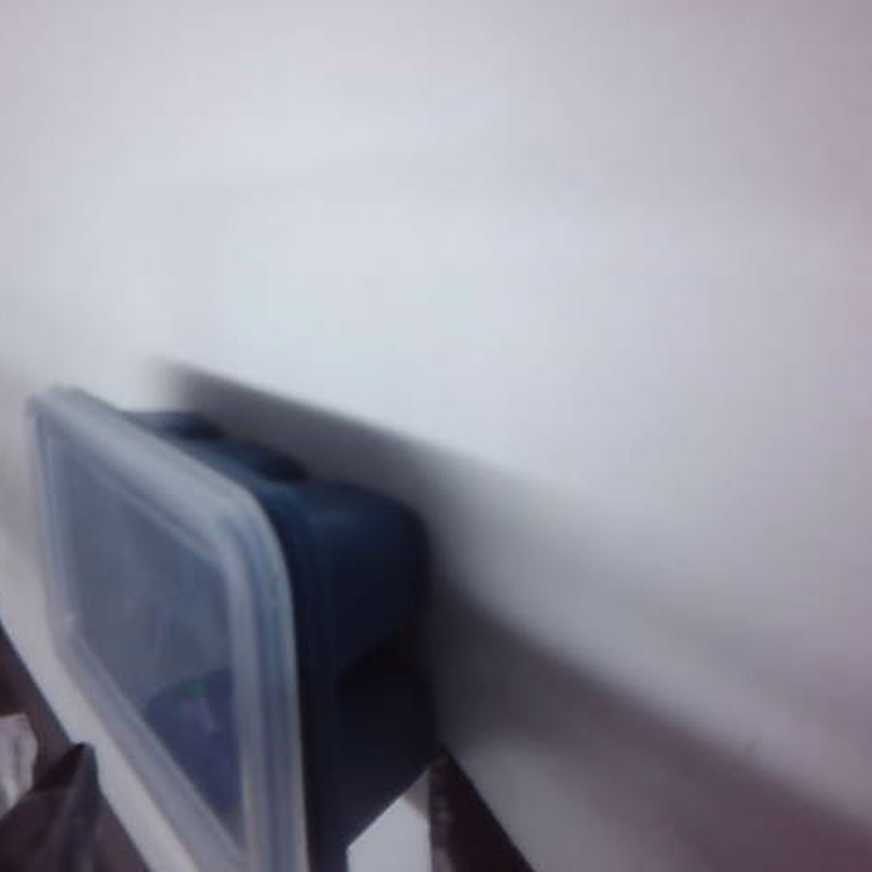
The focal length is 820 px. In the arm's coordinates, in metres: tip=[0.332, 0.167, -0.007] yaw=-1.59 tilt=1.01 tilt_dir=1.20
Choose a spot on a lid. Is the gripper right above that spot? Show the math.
Lid: pixel (153, 620)
Going straight down, the gripper lands at: (544, 648)
Error right in the picture ≈ -0.058 m
Error up in the picture ≈ -0.011 m (measured parallel to the ground, though from here the point appears above the landing spot)
Picture right, in the arm's axes = (cos(yaw), sin(yaw)) = (cos(-1.59), sin(-1.59)) = (-0.019, -1.000)
Picture up, in the arm's axes = (-sin(yaw), cos(yaw)) = (1.000, -0.019)
Move = error right × picture right + error up × picture up = -0.058 × (-0.019, -1.000) + (-0.011) × (1.000, -0.019) = (-0.010, 0.058) m
New position = tip + move = (0.332, 0.167) + (-0.010, 0.058) = (0.322, 0.225) m
Length of the move = √((-0.010)² + 0.058²) = 0.059 m
Lined up (within 0.02 m)? 0.059 ≥ 0.02, so no
